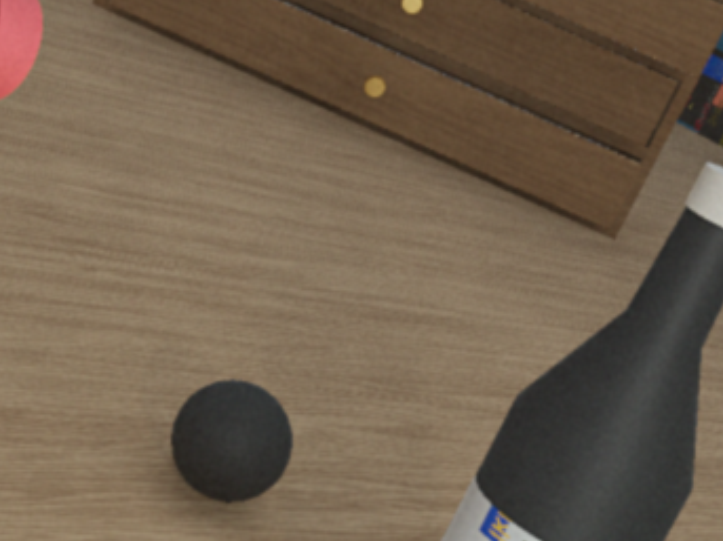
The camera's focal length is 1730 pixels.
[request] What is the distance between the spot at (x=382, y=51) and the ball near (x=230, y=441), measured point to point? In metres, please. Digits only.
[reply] 1.35
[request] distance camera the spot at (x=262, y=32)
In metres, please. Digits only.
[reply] 2.20
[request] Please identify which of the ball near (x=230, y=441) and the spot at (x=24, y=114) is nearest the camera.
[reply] ball near (x=230, y=441)
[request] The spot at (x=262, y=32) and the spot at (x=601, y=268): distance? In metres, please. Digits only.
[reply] 0.52
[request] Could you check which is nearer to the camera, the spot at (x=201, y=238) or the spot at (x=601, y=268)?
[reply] spot at (x=201, y=238)
